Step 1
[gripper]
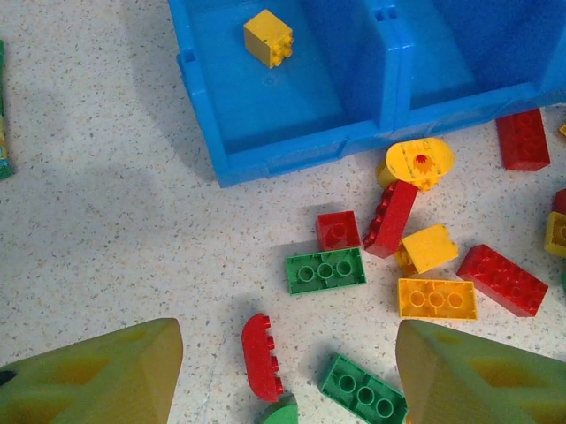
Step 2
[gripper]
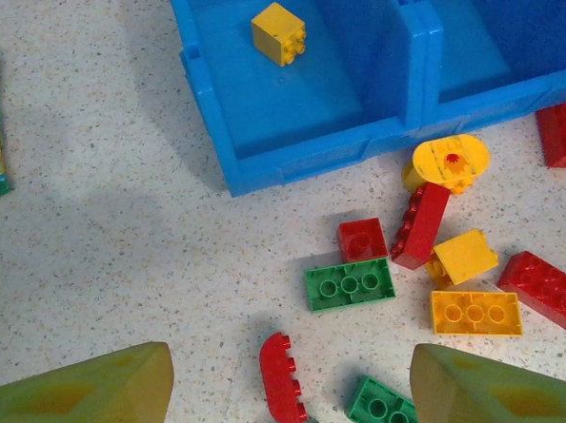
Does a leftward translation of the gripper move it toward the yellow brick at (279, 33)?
Yep.
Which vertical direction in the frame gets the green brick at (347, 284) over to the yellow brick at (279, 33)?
up
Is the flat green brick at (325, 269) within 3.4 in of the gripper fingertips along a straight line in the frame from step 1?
Nope.
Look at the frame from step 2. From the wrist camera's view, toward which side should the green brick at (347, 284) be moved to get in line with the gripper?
left
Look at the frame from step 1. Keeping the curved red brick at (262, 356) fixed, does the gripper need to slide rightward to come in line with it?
Nope.
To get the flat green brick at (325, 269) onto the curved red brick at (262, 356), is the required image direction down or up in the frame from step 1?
down
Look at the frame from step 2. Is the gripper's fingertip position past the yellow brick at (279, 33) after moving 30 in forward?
Yep.
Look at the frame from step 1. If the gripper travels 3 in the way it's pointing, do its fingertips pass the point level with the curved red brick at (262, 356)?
Nope.
